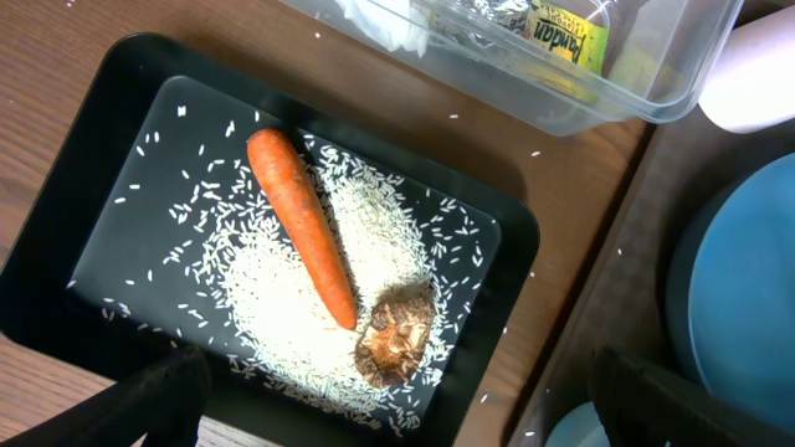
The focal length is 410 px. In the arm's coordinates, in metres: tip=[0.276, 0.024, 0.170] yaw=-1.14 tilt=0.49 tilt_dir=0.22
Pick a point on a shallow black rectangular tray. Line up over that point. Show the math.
Shallow black rectangular tray: at (45, 323)
Spot straight below the gripper: (369, 279)
Gap right in the image: about -0.197 m
Gap up in the image: about -0.027 m
Image right, in the arm's axes = (cos(yaw), sin(yaw)) = (cos(-1.14), sin(-1.14)) = (0.418, -0.909)
Image up, in the arm's axes = (-sin(yaw), cos(yaw)) = (0.909, 0.418)
Move = gap right * image right + gap up * image up = -0.197 * (0.418, -0.909) + (-0.027) * (0.909, 0.418) = (-0.107, 0.168) m
Goal = tip + move = (0.276, 0.024) + (-0.107, 0.168) = (0.169, 0.192) m
Distance to move = sqrt((-0.107)^2 + 0.168^2) = 0.199 m
Lined up before moving (within 0.02 m)? 0.199 >= 0.02, so no
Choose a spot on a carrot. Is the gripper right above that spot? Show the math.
Carrot: at (280, 174)
Spot straight below the gripper: (369, 279)
Gap right in the image: about -0.055 m
Gap up in the image: about 0.066 m
Image right, in the arm's axes = (cos(yaw), sin(yaw)) = (cos(-1.14), sin(-1.14)) = (0.418, -0.909)
Image up, in the arm's axes = (-sin(yaw), cos(yaw)) = (0.909, 0.418)
Move = gap right * image right + gap up * image up = -0.055 * (0.418, -0.909) + 0.066 * (0.909, 0.418) = (0.037, 0.078) m
Goal = tip + move = (0.276, 0.024) + (0.037, 0.078) = (0.313, 0.102) m
Distance to move = sqrt(0.037^2 + 0.078^2) = 0.086 m
Lined up (within 0.02 m)? 0.086 >= 0.02, so no
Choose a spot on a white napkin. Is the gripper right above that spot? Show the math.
White napkin: at (385, 24)
Spot straight below the gripper: (369, 279)
Gap right in the image: about 0.005 m
Gap up in the image: about 0.153 m
Image right, in the arm's axes = (cos(yaw), sin(yaw)) = (cos(-1.14), sin(-1.14)) = (0.418, -0.909)
Image up, in the arm's axes = (-sin(yaw), cos(yaw)) = (0.909, 0.418)
Move = gap right * image right + gap up * image up = 0.005 * (0.418, -0.909) + 0.153 * (0.909, 0.418) = (0.141, 0.059) m
Goal = tip + move = (0.276, 0.024) + (0.141, 0.059) = (0.417, 0.083) m
Distance to move = sqrt(0.141^2 + 0.059^2) = 0.153 m
Lined up (within 0.02 m)? 0.153 >= 0.02, so no
